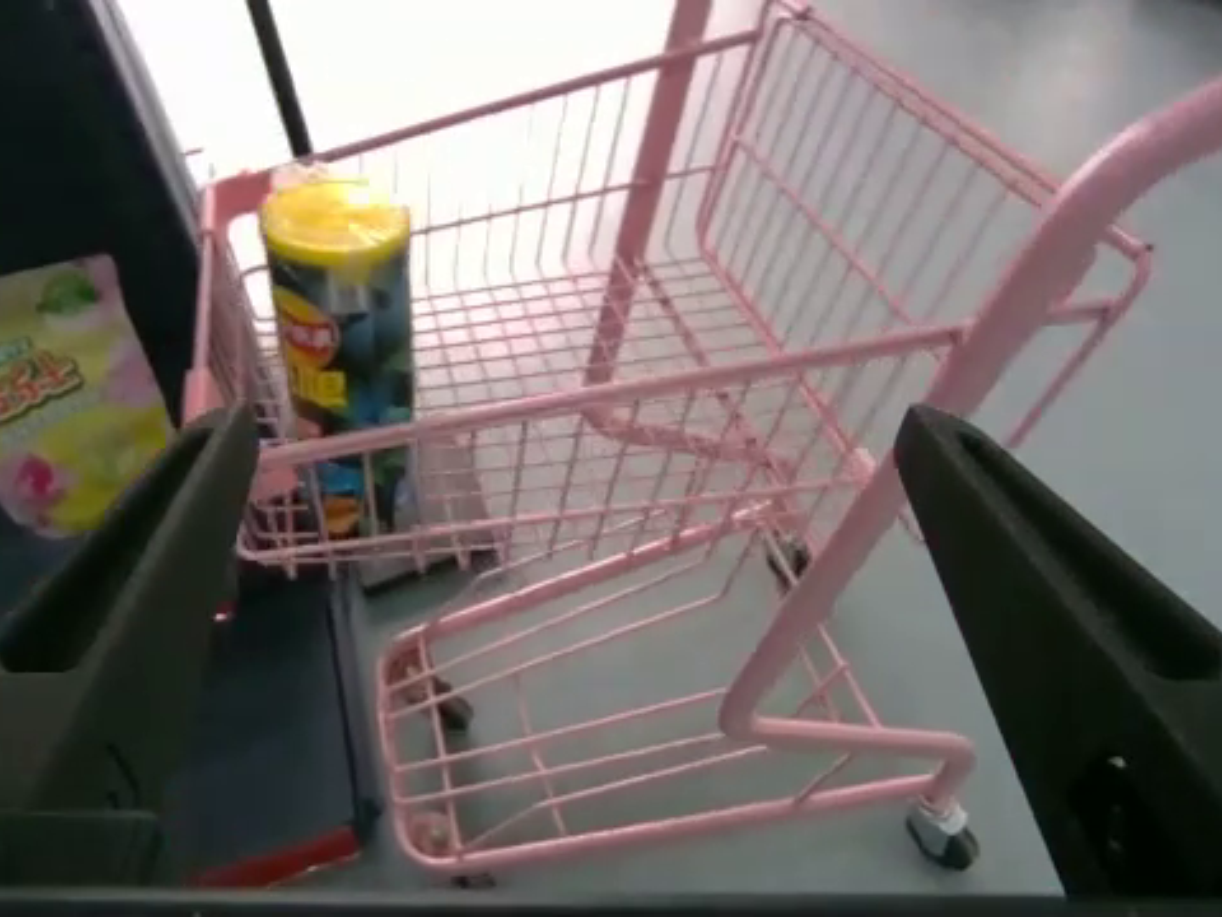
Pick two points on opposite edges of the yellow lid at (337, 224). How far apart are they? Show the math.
Real size ≈ 6.3 cm
Opposite edges: (263, 224), (408, 224)
Size in the image = 408 − 263 = 145 px
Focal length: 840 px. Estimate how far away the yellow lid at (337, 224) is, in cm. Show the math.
Distance = focal length × real size ÷ size in the image = 840 × 6.3 ÷ 145 = 36.5 cm
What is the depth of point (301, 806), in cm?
88.7
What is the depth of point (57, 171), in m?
0.682
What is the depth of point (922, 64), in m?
2.369
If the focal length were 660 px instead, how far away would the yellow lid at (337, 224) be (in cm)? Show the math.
Distance = focal length × real size ÷ size in the image = 660 × 6.3 ÷ 145 = 28.7 cm
